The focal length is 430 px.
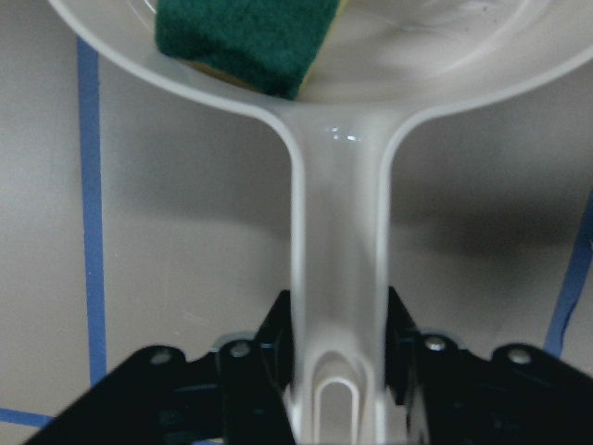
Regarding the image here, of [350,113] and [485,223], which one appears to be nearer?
[350,113]

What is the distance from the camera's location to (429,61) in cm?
17.1

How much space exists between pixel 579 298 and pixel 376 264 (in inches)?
4.95

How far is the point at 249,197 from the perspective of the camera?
0.206m

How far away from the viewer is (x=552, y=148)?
192 millimetres

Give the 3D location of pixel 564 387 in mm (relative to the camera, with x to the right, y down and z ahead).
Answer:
(57, 36, 92)

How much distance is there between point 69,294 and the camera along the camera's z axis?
8.76 inches

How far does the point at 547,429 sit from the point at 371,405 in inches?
2.31

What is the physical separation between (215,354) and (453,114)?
0.149 m

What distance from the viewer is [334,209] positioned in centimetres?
15.6

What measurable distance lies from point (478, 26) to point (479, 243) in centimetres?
9.5

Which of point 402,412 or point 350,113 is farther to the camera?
point 402,412

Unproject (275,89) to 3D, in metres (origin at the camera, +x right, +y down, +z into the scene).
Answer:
(-0.010, -0.051, 0.166)

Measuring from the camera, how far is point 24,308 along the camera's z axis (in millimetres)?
226

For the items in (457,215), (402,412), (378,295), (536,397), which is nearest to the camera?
(536,397)

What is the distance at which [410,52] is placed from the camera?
0.171m

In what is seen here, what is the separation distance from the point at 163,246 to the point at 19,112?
0.094 m

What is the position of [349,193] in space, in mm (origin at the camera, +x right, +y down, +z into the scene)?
(18, -10, 155)

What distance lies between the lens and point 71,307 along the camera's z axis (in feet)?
0.734

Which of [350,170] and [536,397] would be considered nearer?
[536,397]

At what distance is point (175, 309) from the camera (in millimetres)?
219

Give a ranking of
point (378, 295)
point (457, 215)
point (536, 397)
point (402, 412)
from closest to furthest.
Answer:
1. point (536, 397)
2. point (378, 295)
3. point (402, 412)
4. point (457, 215)

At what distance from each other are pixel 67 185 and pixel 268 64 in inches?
4.83
